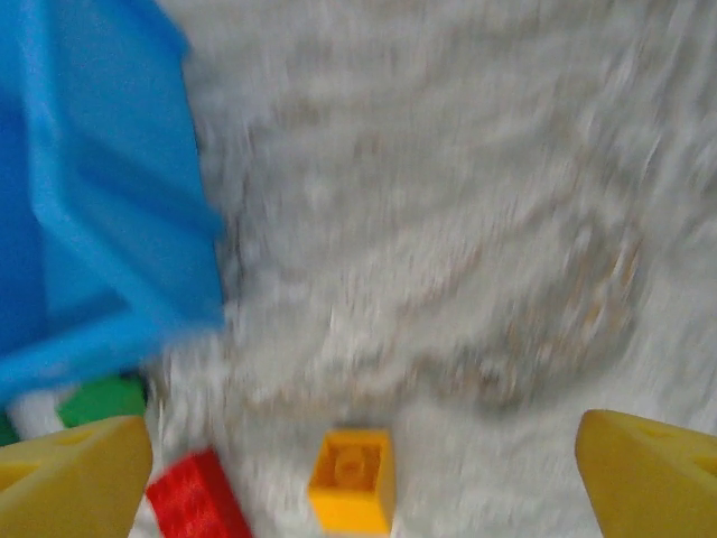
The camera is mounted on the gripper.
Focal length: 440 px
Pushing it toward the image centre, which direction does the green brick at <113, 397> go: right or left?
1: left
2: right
2: right
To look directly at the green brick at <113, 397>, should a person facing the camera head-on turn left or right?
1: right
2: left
1: right
